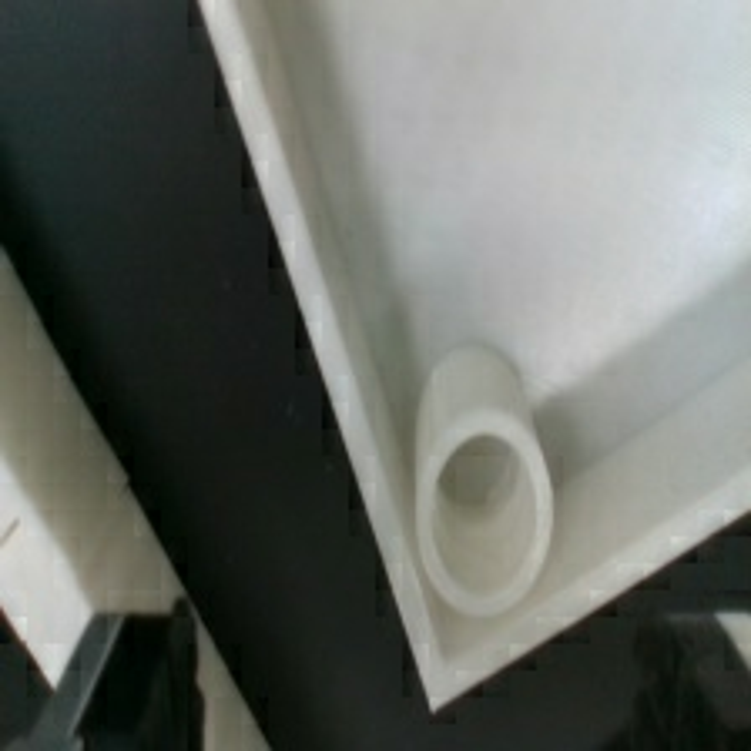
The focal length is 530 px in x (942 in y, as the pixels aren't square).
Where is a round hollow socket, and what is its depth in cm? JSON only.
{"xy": [487, 511], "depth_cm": 14.9}
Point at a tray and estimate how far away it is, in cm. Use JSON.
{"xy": [504, 202], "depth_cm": 13.7}
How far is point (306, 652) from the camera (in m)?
0.17
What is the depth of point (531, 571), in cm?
12.8
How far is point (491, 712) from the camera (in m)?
0.17
